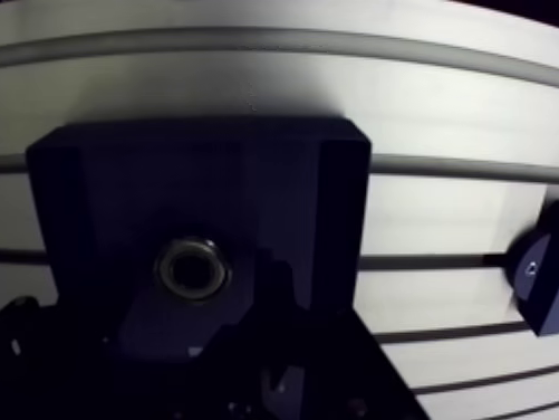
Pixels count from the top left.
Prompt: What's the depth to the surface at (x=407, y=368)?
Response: 23.8 centimeters

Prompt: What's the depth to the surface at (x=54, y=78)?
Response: 15.5 centimeters

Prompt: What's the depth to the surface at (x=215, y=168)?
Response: 17.2 centimeters

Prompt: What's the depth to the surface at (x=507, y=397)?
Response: 26.4 centimeters

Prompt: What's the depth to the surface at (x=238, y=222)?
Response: 18.2 centimeters

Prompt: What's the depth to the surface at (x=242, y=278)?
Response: 19.4 centimeters

